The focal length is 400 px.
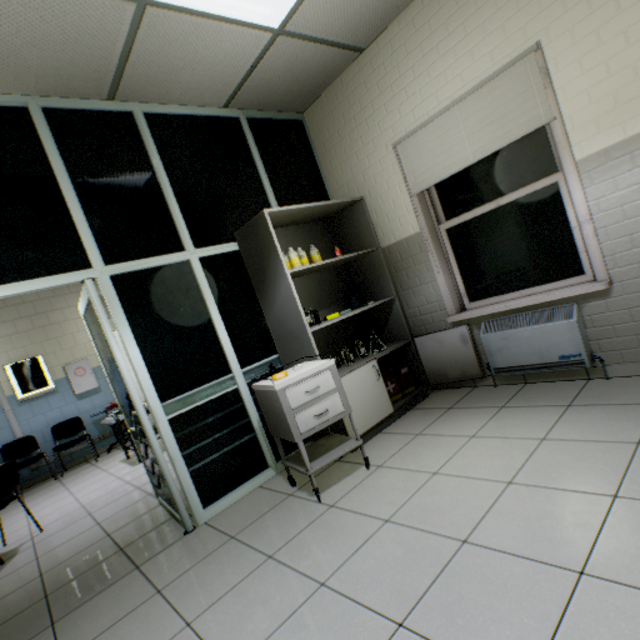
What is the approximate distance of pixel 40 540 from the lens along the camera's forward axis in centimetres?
404

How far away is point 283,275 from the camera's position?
3293 millimetres

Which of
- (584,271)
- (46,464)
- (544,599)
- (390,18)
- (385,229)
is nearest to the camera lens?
(544,599)

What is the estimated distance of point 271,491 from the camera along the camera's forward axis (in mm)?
3155

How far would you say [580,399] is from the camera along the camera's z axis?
2.76 m

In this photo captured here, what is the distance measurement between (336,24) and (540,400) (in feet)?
11.0

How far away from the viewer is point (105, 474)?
5.91 meters

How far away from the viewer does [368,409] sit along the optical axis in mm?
3467

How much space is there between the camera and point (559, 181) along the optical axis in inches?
116

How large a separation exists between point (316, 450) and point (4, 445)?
6529 millimetres

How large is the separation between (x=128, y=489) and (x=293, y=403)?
321cm

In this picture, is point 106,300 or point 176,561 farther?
point 106,300

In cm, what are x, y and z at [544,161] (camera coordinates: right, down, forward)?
(173, -121, 304)

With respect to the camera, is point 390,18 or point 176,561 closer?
point 176,561

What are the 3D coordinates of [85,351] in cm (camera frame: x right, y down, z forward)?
(-451, 63, 794)

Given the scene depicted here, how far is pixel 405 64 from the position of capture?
3471 mm

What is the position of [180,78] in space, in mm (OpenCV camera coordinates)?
(-1078, -1880, 3248)

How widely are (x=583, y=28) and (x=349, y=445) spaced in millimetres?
3151

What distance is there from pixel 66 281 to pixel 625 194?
381 centimetres

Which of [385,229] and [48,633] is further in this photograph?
[385,229]

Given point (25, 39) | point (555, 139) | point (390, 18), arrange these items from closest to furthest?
1. point (25, 39)
2. point (555, 139)
3. point (390, 18)

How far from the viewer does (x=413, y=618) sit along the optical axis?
1501 mm

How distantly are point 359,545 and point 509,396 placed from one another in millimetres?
1923
